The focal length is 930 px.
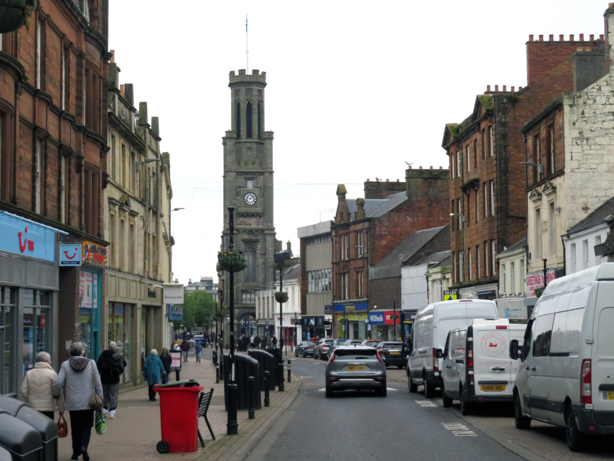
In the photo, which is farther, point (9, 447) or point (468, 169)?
point (468, 169)

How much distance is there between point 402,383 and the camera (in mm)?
35812

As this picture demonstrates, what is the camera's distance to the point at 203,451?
1400cm

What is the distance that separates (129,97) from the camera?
134ft

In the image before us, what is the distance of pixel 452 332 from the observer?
2242 centimetres

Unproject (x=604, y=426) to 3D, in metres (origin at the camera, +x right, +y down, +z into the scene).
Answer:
(4.02, 2.65, 12.53)

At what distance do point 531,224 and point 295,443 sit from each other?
3047 centimetres

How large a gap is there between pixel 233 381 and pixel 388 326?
5973cm

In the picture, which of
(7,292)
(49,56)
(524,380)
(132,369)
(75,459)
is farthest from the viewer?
(132,369)

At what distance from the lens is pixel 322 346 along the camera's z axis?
6512cm

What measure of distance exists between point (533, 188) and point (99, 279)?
22401 millimetres

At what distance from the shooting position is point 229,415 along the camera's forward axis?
53.5 ft

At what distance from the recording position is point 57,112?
941 inches

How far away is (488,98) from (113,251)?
25.7 meters

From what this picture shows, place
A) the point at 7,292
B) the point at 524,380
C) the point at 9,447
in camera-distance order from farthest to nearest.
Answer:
1. the point at 7,292
2. the point at 524,380
3. the point at 9,447

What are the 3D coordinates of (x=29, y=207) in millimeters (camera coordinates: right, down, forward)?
(-6398, -519, 21391)

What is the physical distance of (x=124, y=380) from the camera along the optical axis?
115ft

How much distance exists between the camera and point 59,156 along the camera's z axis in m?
24.3

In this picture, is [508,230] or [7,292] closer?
[7,292]

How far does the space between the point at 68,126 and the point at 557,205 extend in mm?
23065

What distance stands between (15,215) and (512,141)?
35.0 metres

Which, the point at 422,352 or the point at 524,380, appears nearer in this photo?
the point at 524,380

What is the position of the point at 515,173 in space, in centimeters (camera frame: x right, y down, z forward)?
(1115, -306, 4947)
